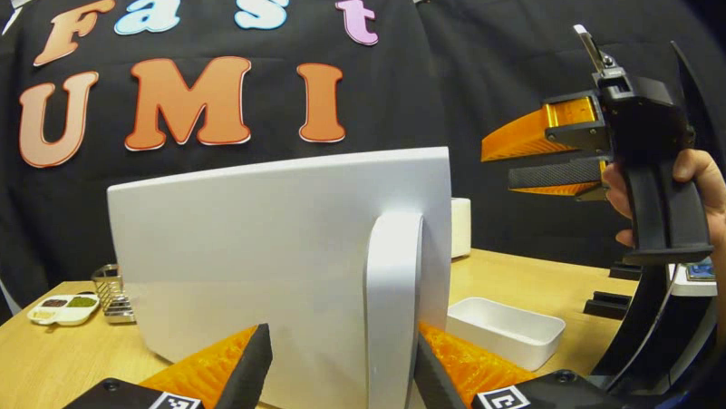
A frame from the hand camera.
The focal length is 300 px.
500 millimeters — is the point at (278,37) closer than that to the camera? -> No
what is distance of the point at (287,170) to the camera -> Around 151 millimeters
What's the camera's distance to the point at (455,252)? -> Around 661 millimeters
